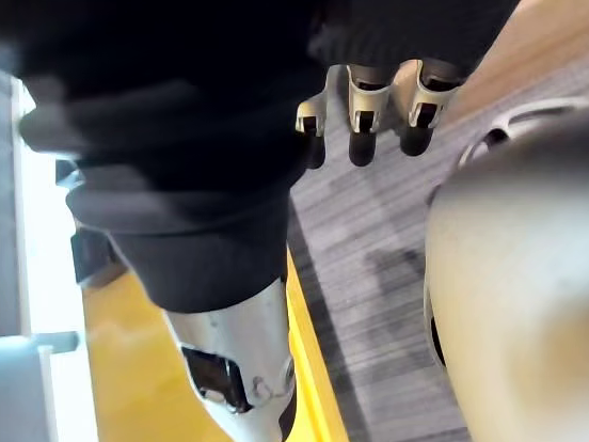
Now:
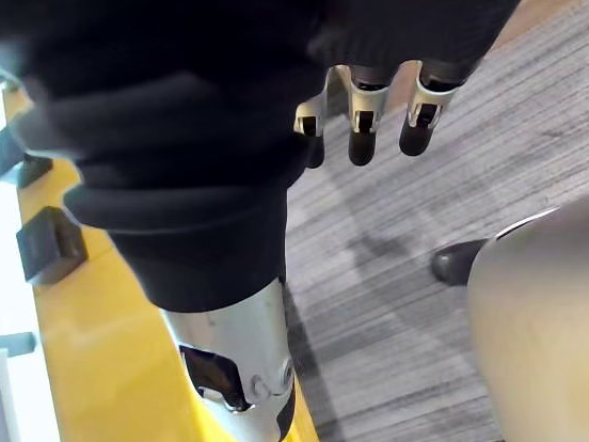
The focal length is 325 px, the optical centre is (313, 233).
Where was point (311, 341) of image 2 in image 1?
[347, 362]
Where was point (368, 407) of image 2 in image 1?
[406, 438]
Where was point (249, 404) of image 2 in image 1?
on the gripper
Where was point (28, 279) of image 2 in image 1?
[78, 281]
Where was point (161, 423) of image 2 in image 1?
[195, 435]
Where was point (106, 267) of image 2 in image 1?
hidden
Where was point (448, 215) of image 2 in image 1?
hidden
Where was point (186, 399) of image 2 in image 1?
hidden
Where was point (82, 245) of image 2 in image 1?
hidden
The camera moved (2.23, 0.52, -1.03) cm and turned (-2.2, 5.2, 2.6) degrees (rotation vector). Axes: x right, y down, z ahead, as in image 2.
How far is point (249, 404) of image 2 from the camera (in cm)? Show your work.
Same point in image 1: it moves with the camera, so can't triangulate
Estimated depth ≈ 8.7 cm
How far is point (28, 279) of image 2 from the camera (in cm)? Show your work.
Same point in image 1: (78, 281)
Lens distortion: small
With the camera's turn undone = (78, 281) rotated by (2.2, -5.2, -2.6) degrees = (34, 283)
Disparity in x = 34 - 28 = 6 px, too small to triangulate
Estimated depth ≈ 57.9 cm
